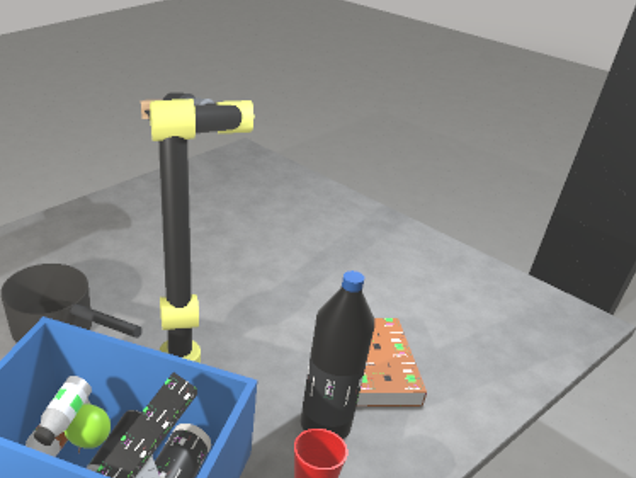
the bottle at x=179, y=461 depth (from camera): 955 mm
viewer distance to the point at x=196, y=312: 1150 mm
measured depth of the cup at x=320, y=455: 1017 mm
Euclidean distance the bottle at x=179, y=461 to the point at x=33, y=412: 294 mm
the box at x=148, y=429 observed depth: 898 mm
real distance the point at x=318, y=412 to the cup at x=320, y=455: 84 mm
